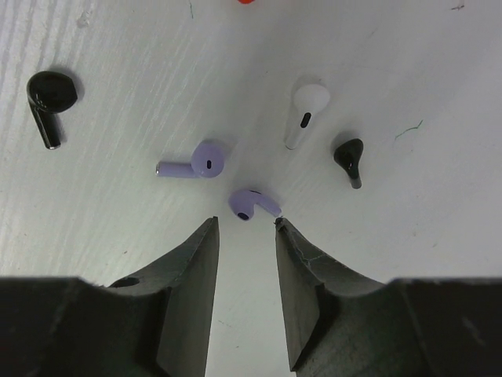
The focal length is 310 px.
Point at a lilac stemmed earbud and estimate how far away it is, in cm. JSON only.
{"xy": [243, 200], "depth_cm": 16.5}
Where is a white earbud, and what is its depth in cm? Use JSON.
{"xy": [312, 97], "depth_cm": 13.9}
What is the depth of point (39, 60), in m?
0.12
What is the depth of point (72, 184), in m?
0.14
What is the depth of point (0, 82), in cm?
11.8
